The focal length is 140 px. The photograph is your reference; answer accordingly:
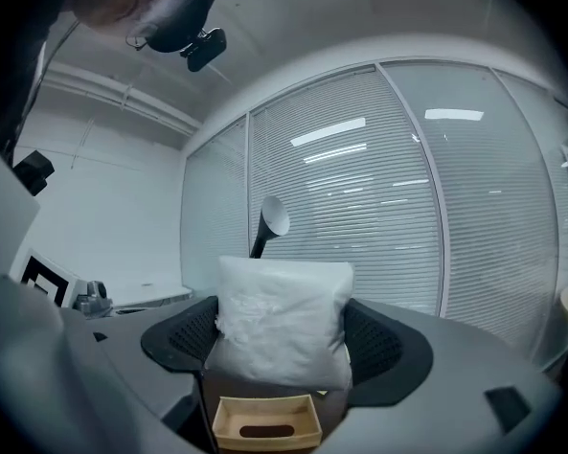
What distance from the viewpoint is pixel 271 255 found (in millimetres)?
861

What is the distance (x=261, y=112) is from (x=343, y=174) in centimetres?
89.4

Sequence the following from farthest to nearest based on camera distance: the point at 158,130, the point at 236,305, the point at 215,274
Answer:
the point at 158,130, the point at 215,274, the point at 236,305

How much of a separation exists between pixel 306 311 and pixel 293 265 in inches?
1.05

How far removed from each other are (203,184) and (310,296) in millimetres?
1506

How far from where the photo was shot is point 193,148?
1439 mm

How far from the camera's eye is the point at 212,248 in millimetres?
1140

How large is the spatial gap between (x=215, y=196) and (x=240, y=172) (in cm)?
33.2

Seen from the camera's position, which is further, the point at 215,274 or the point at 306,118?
the point at 215,274

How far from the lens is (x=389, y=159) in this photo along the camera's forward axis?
22.98 inches

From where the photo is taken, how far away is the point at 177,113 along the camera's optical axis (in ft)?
3.830

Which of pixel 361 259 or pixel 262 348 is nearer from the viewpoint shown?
pixel 262 348

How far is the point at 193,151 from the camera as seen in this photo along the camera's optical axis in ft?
4.638

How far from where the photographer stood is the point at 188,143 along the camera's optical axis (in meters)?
1.539

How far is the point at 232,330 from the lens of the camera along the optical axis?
0.071 m

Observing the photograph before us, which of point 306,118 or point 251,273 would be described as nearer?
point 251,273

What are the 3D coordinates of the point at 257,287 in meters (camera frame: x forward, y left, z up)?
(0.077, 0.015, -0.034)

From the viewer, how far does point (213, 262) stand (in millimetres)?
1127

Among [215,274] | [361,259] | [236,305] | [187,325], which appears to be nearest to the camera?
[187,325]

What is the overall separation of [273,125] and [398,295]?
50.49 inches

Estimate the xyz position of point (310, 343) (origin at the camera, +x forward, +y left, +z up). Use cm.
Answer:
(6.8, -1.5, -6.5)

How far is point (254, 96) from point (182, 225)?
1.511 metres

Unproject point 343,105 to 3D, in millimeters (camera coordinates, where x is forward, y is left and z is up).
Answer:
(699, -368, 739)
